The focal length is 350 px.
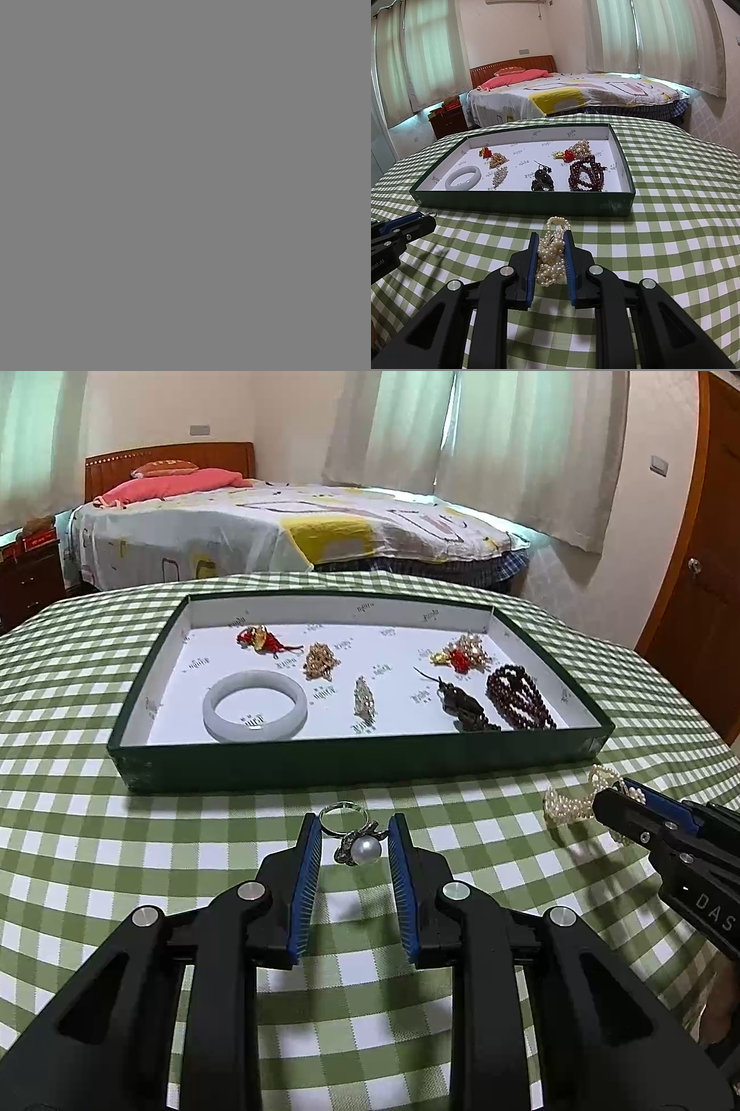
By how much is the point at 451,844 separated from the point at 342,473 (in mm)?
2246

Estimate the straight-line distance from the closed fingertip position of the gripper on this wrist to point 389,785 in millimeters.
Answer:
67

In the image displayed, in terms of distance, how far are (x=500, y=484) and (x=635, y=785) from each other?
1708 millimetres

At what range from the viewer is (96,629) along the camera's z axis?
0.284m

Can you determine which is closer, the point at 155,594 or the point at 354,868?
the point at 354,868

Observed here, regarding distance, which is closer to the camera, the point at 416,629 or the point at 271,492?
the point at 416,629

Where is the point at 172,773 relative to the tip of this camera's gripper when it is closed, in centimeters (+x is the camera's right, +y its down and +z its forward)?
(-9.3, -1.7, 2.4)

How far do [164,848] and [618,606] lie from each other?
1860mm

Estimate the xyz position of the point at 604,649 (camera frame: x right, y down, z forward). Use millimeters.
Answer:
(389, -149, 471)

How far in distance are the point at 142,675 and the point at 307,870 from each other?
17.4 cm

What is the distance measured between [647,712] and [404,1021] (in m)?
0.431

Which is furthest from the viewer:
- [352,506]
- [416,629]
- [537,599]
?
[537,599]

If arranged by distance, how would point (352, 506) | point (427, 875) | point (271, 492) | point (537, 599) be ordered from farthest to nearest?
point (537, 599) → point (271, 492) → point (352, 506) → point (427, 875)

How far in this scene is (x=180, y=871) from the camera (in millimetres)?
135

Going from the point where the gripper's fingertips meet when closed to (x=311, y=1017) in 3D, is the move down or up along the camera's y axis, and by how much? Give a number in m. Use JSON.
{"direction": "down", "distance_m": 0.071}

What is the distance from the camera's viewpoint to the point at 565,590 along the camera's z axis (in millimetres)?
1412

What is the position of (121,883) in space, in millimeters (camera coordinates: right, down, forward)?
(-114, 67, 122)

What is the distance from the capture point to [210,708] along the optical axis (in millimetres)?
204

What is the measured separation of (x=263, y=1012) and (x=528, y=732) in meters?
0.195

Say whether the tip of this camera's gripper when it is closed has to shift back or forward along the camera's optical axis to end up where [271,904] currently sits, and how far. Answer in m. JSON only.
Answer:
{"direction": "back", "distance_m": 0.055}

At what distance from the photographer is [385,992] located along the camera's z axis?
113mm

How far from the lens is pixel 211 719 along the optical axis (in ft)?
0.651

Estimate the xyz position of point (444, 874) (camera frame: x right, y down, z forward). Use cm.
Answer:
(2.0, 3.6, 8.9)

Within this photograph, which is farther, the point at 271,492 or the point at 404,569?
the point at 271,492

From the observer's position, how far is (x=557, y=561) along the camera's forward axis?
53.64 inches

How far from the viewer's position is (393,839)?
109mm

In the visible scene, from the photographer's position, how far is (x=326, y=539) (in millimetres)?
537
